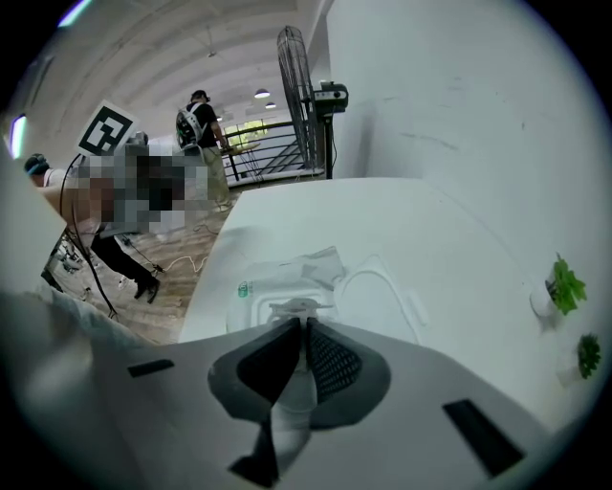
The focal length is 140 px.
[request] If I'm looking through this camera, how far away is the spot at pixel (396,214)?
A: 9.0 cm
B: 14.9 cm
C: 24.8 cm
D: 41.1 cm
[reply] C: 24.8 cm
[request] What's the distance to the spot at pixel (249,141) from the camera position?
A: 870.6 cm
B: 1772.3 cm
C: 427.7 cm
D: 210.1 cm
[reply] D: 210.1 cm
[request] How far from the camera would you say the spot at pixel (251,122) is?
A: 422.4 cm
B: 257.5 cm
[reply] B: 257.5 cm
